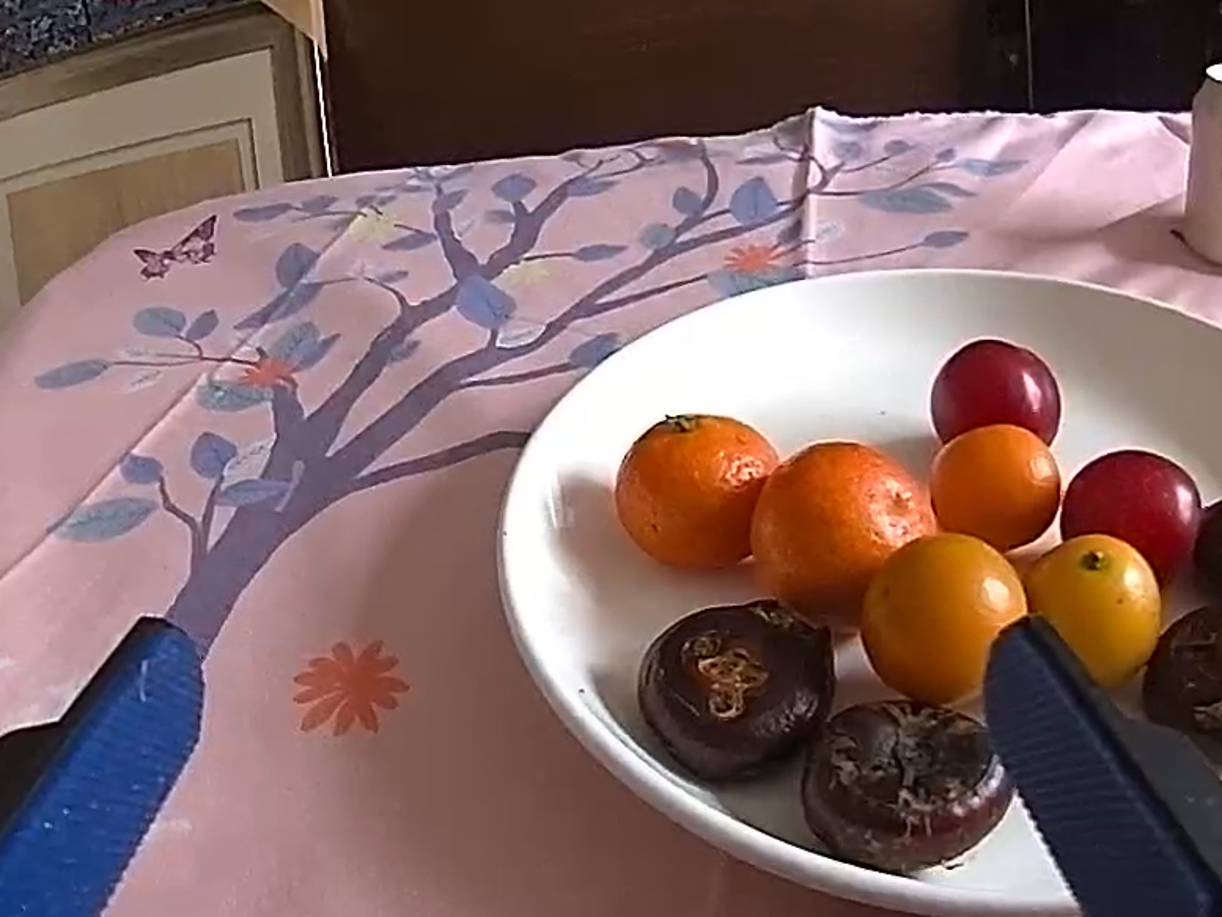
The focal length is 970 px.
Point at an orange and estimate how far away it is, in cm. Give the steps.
Location: (686, 486)
Edge pixels: (667, 563), (714, 416)
Span in pixels = sqrt((714 - 667)^2 + (563 - 416)^2) = 154 px
True span: about 4.1 cm
Depth = focal length * true span / span in pixels = 970 * 4.1 / 154 = 25.8 cm
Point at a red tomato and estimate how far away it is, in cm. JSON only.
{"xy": [1133, 493], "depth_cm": 21.4}
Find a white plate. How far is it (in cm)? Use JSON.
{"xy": [826, 357], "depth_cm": 33.4}
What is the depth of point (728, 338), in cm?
33.1
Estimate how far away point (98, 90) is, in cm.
113.7
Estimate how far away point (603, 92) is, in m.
1.151
